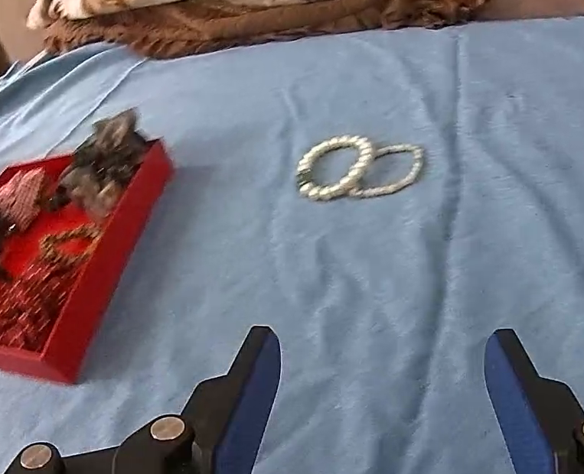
Operator: Which one is closer to the lens, the surface at <366, 438> or the surface at <219, 15>, in this image?
Robot: The surface at <366, 438>.
Operator: distance camera the surface at <397, 90>
Robot: 0.445 m.
Operator: depth of the surface at <220, 69>
Robot: 0.598 m.
Operator: Depth check: which is nearer the camera, the surface at <223, 215> or the surface at <72, 303>?
Robot: The surface at <72, 303>.
Operator: What's the 3D distance the surface at <219, 15> to the surface at <72, 303>?
Robot: 0.498 m.
Operator: Give the depth of the surface at <159, 277> relative to the camera.
Robot: 0.349 m.
Operator: dist the surface at <220, 69> to the surface at <223, 215>?
Robot: 0.302 m.
